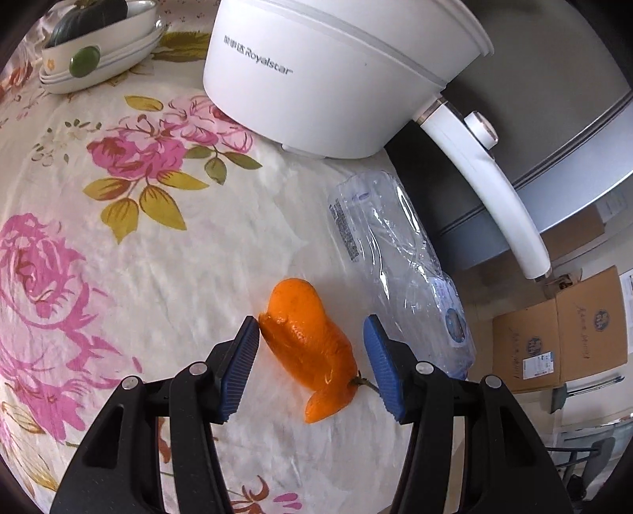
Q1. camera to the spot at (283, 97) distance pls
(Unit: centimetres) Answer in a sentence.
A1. The camera is separated from the spot at (283, 97) by 13.6 centimetres.

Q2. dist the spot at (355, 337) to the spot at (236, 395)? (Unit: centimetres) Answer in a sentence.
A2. The spot at (236, 395) lies at a distance from the spot at (355, 337) of about 9.4 centimetres.

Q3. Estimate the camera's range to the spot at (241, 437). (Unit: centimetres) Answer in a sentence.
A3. The spot at (241, 437) has a depth from the camera of 10.2 centimetres.

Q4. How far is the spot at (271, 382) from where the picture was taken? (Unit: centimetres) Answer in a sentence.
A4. Measured from the camera, the spot at (271, 382) is 12.2 centimetres away.

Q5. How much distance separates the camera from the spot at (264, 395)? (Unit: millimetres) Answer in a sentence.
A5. From the viewpoint of this photo, the spot at (264, 395) is 117 millimetres away.

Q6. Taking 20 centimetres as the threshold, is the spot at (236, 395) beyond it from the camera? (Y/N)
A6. N

